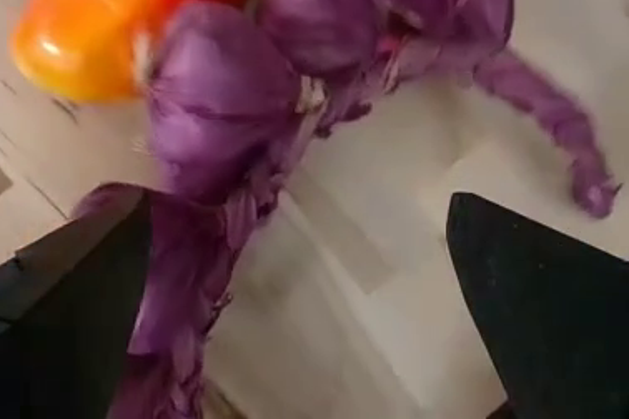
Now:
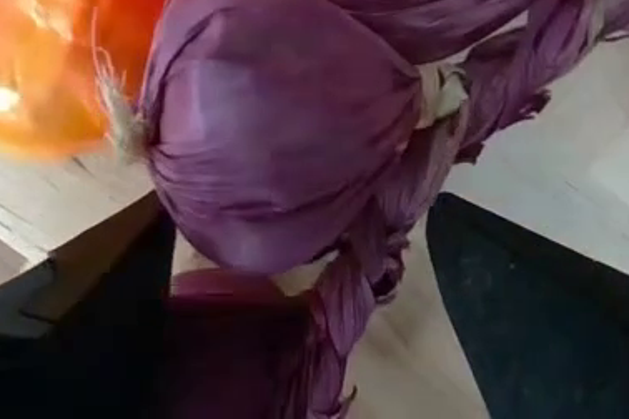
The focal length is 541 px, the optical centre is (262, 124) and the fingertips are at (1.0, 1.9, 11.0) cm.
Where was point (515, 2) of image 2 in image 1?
[355, 56]
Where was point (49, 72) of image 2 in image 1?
[102, 37]
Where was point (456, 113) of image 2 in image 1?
[318, 107]
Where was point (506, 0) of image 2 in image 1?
[351, 55]
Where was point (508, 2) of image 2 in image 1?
[352, 56]
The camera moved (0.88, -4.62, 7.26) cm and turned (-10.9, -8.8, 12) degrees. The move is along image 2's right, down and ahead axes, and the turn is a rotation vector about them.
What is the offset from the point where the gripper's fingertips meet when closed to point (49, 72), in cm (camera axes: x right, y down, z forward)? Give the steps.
In image 1: (102, 37)
Lens distortion: small
Without the rotation = (102, 37) rotated by (10.9, 8.8, -12) degrees = (158, -40)
Shift in y = -40 - 72 = -112 px
Pixels from centre = -40 - 124 = -164 px
Depth = (focal length × move down - pixels from centre × move ahead) / shift = (541 × (-4.62) - (-164) × 7.26) / (-112) = (-2499.42 - (-1190.64)) / (-112) = -1308.78 / (-112) = 11.7 cm
Right of the camera = (x - centre x) × depth / focal length = (49 - 262) × 11.7 / 541 = -4.6 cm
Down from the camera = (y - centre y) × depth / focal length = (72 - 124) × 11.7 / 541 = -1.1 cm
From the fingertips = (right, down, depth) - fingertips = (-4.6, -1.1, 11.7) - (1.0, 1.9, 11.0) = (-5.6, -3.0, 0.7) cm
Between the fingers? no
